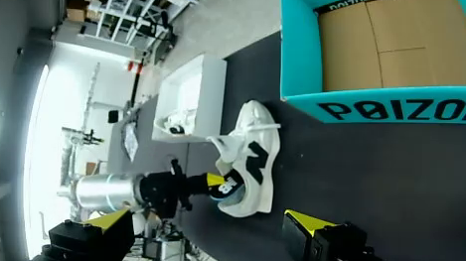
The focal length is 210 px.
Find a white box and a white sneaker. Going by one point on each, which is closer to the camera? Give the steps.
White box: at (204, 83), depth ≈ 66.1 cm
White sneaker: at (248, 149), depth ≈ 46.4 cm
Comparison: 46.4 < 66.1
Closer to the camera: white sneaker
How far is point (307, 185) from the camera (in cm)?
40.7
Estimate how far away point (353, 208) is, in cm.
31.2
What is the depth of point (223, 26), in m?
2.287
